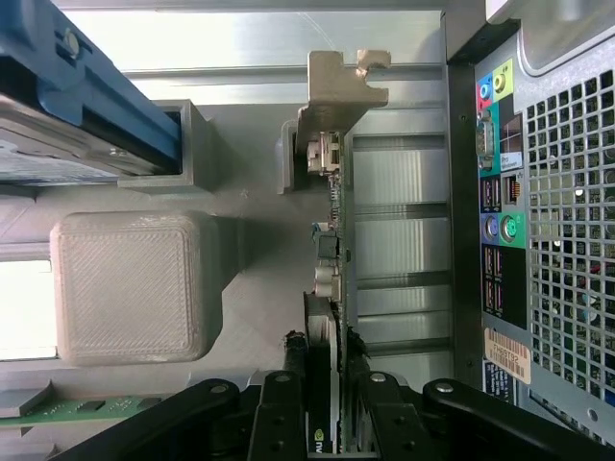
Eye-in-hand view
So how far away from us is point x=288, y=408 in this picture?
8.9 centimetres

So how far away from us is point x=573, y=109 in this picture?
13.7 centimetres

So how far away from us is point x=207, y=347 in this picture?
7.2 centimetres

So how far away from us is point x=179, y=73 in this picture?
20.9 centimetres

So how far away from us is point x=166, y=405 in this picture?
9.1 centimetres

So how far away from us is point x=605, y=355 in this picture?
12.8 centimetres

